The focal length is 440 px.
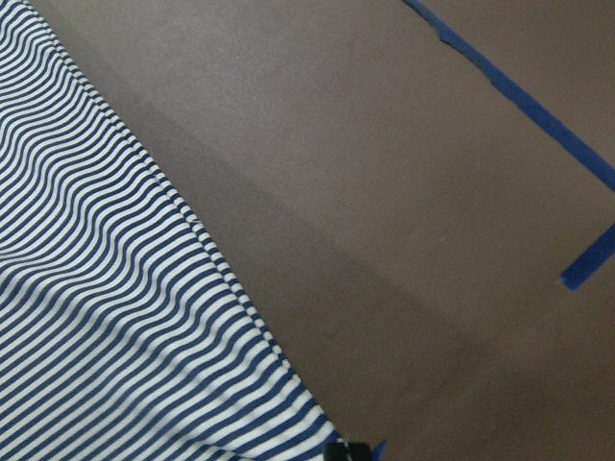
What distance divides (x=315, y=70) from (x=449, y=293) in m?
0.15

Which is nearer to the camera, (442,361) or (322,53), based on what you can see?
(442,361)

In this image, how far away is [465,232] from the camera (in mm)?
232

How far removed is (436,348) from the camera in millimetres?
219

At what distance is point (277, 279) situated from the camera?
0.23 meters

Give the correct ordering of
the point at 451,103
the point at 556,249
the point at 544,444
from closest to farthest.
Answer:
the point at 544,444, the point at 556,249, the point at 451,103

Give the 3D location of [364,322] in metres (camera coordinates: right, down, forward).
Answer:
(0.028, 0.047, 0.225)

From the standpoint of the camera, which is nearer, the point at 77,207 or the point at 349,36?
the point at 77,207

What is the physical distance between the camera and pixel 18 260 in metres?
0.24

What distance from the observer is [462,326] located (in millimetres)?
221

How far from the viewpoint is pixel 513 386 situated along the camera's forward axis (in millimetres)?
212

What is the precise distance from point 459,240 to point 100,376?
19.2cm

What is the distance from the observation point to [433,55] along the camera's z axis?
0.26 meters

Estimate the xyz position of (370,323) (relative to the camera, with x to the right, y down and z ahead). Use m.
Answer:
(0.031, 0.048, 0.225)

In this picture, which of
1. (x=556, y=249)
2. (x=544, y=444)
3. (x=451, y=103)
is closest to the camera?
(x=544, y=444)

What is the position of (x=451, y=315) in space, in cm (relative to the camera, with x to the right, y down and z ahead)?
(7.1, 4.3, 22.2)

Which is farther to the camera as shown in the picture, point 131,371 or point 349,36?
point 349,36

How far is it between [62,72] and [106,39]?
0.113 feet

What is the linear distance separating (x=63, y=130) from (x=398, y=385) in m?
0.23

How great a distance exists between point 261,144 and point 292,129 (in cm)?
2.0

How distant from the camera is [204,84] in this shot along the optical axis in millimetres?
267

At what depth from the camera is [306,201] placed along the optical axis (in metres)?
0.24

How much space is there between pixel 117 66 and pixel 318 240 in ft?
0.55
